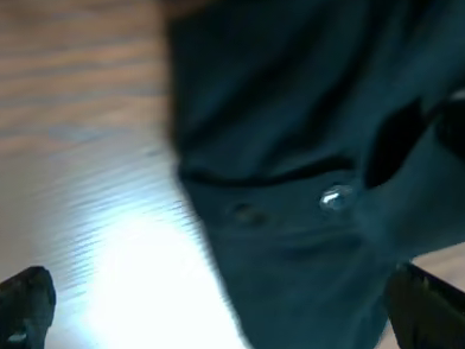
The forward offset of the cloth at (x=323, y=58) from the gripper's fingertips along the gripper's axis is 0.135 metres.
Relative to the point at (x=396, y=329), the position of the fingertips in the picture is higher.
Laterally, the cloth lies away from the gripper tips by 0.054 metres right.
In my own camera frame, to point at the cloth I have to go up.
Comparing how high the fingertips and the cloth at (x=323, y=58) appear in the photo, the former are lower.
